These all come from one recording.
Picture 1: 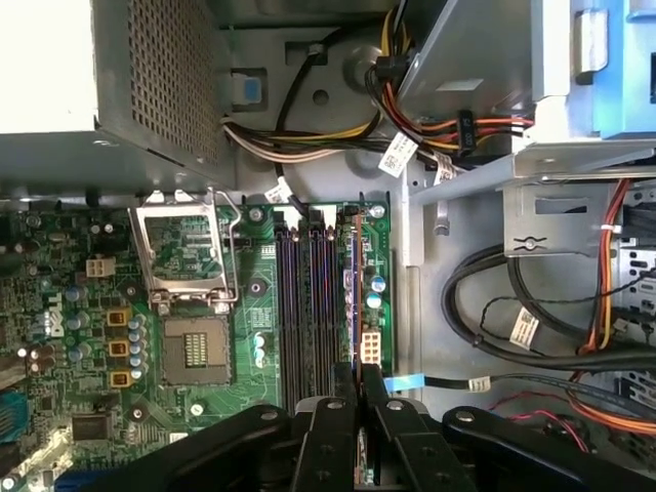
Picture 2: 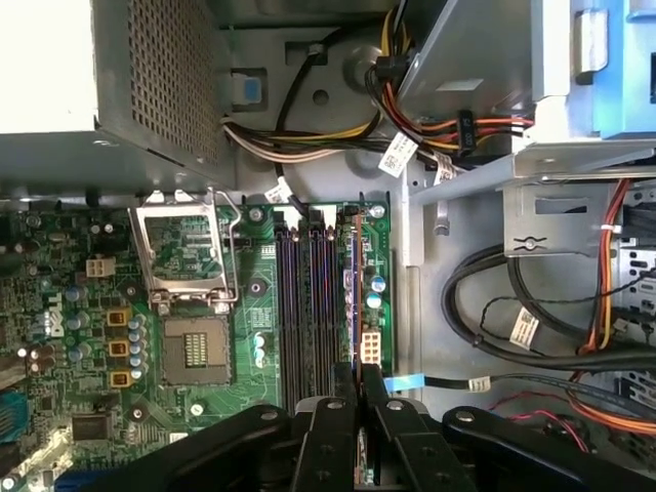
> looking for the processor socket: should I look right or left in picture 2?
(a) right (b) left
b
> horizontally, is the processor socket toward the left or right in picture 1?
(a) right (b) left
b
